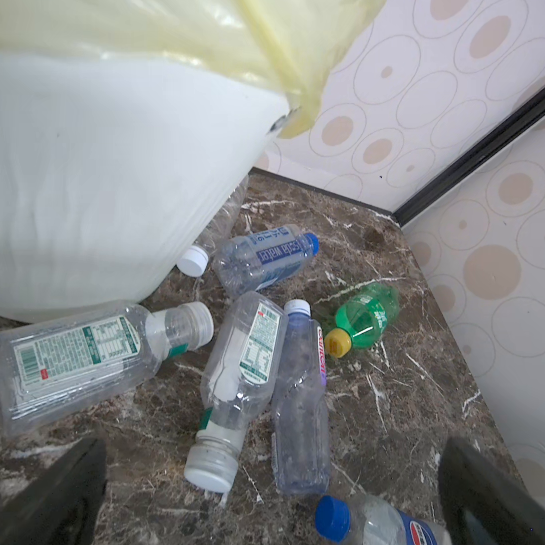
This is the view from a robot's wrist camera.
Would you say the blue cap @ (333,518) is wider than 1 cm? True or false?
True.

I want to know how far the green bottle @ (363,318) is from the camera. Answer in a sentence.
The estimated depth of the green bottle @ (363,318) from the camera is 43.3 cm.

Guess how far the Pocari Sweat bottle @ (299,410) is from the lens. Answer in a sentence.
The depth of the Pocari Sweat bottle @ (299,410) is 31.6 cm.

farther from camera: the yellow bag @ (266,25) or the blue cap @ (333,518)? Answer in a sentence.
Of the yellow bag @ (266,25) and the blue cap @ (333,518), the one with the larger depth is the blue cap.

